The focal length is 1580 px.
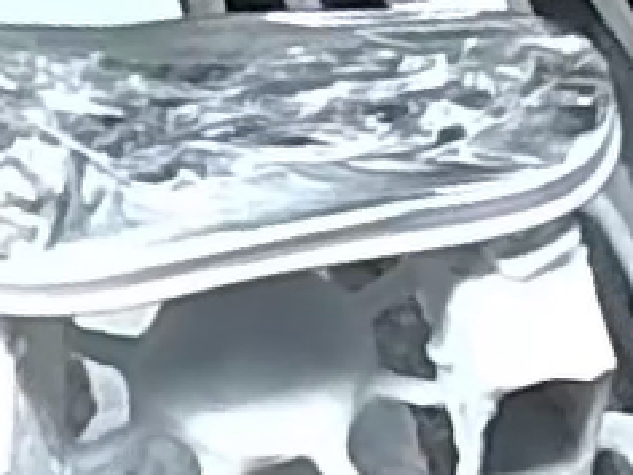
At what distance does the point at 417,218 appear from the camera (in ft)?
1.419

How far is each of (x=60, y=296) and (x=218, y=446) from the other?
0.370 ft

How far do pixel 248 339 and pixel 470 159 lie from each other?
0.420 ft

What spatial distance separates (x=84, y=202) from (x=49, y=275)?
23mm

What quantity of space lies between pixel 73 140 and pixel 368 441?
0.335 meters

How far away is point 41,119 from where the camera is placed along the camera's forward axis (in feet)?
1.497

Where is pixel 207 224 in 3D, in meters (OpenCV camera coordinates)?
(-0.029, -0.004, 0.434)

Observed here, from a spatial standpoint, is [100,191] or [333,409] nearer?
[100,191]

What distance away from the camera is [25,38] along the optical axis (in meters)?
0.473

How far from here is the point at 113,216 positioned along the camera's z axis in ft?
1.438

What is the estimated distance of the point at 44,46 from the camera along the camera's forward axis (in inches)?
18.54

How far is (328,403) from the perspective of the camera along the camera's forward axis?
530 millimetres

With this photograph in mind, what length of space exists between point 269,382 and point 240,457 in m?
0.027

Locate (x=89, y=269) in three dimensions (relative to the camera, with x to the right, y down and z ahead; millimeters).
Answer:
(-60, 8, 431)

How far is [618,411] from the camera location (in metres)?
0.534

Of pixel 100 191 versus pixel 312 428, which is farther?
pixel 312 428

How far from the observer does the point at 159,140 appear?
0.449m

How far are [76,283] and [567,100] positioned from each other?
0.481 feet

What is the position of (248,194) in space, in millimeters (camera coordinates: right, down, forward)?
(-19, -12, 437)

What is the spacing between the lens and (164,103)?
45.6cm
